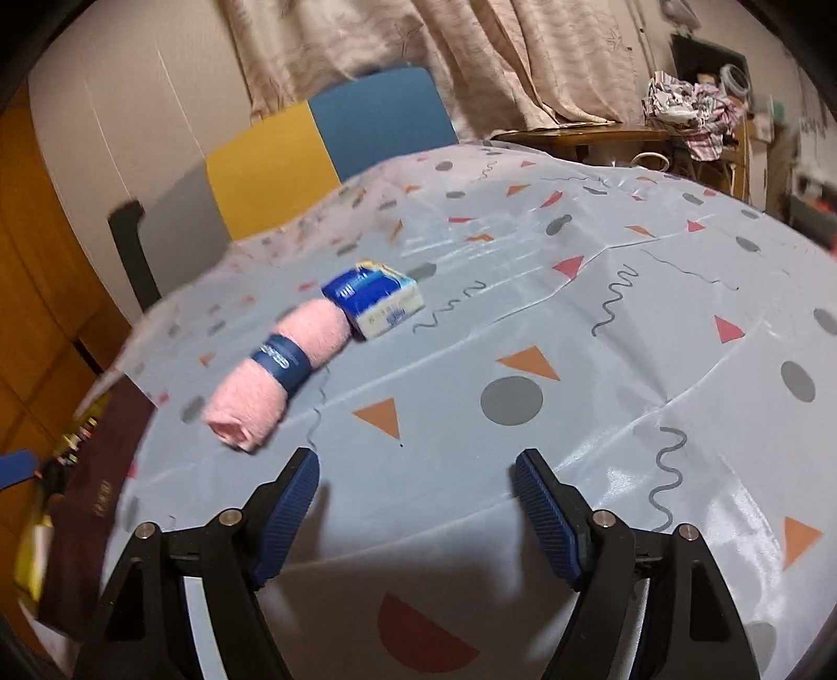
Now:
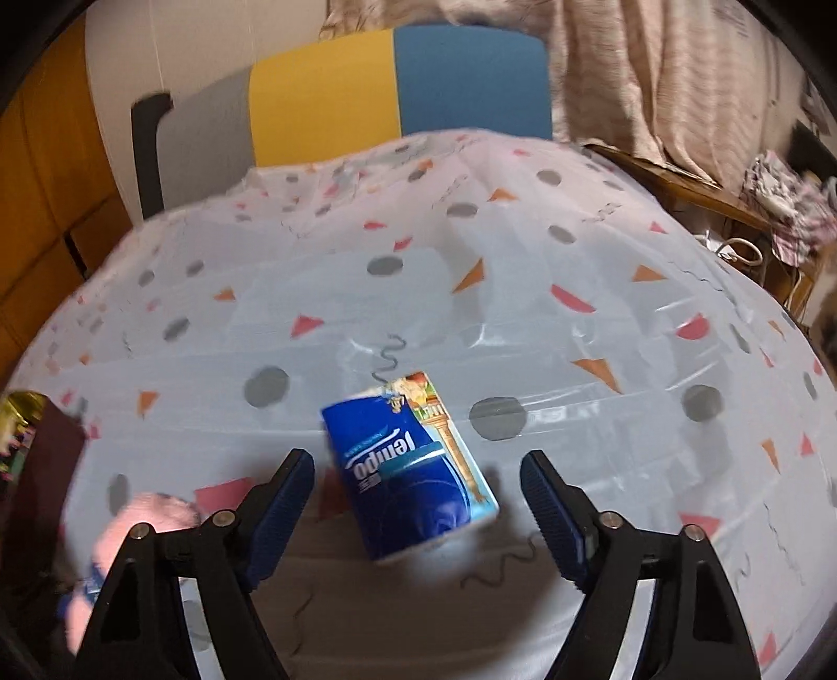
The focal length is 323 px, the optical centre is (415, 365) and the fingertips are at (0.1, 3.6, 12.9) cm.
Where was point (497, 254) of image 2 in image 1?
[411, 216]
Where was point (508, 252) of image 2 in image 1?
[419, 213]
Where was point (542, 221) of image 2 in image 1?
[441, 192]
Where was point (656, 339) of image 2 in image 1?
[524, 215]
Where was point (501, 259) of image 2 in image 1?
[414, 217]
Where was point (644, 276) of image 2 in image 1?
[514, 190]
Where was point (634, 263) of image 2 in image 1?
[507, 187]
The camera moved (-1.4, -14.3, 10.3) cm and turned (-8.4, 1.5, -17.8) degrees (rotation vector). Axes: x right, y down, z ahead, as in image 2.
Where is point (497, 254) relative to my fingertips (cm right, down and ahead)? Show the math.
Same point in image 1: (411, 216)
Lens distortion: too large to triangulate
Depth ≈ 23.7 cm
Right of the camera ≈ 6.4 cm
Down from the camera ≈ -8.7 cm
Offset = (right, down, depth) - fingertips = (6.4, -8.7, 23.7) - (0.1, 3.6, 12.9) = (6.3, -12.3, 10.8) cm
Between the fingers? no
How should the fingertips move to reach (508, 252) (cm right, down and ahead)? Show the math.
Same point in image 1: (419, 213)
Lens distortion: too large to triangulate
Depth ≈ 24.0 cm
Right of the camera ≈ 7.5 cm
Down from the camera ≈ -9.1 cm
Offset = (right, down, depth) - fingertips = (7.5, -9.1, 24.0) - (0.1, 3.6, 12.9) = (7.4, -12.7, 11.1) cm
Between the fingers? no
